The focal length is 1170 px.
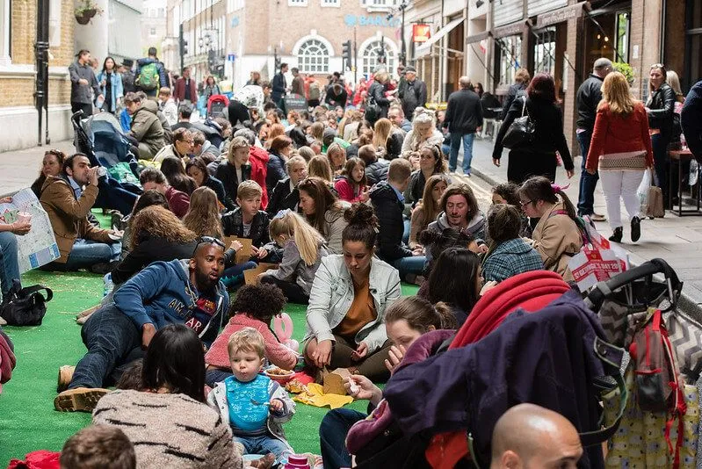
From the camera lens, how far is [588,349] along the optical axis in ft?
12.0

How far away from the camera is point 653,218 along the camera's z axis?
14.7 m

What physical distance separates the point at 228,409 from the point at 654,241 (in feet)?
26.4

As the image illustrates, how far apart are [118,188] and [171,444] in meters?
9.85

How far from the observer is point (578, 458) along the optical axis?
3199 millimetres

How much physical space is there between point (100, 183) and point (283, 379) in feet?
21.5

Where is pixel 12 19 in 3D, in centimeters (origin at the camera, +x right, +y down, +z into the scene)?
(-735, -466, 2539)

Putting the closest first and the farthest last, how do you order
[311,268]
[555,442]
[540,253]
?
1. [555,442]
2. [540,253]
3. [311,268]

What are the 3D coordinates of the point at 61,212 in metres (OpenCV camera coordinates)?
(-2.78, -0.22, 11.23)

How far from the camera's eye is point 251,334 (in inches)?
240

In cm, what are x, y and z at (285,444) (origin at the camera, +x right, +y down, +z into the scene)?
(-33, 107, 595)

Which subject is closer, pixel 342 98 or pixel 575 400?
pixel 575 400

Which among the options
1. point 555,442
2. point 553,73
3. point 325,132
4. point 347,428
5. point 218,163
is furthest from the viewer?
point 553,73

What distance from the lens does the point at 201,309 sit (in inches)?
302

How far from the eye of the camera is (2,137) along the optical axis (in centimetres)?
2316

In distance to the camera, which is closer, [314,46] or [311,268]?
[311,268]

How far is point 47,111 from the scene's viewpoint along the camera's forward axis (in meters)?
26.5

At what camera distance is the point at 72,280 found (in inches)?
443

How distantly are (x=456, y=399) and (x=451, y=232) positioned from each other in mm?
6061

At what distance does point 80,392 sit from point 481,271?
2.55 meters

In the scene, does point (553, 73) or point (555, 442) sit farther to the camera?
point (553, 73)

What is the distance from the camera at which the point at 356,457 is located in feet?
13.9

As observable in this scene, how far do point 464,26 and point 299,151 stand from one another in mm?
26792
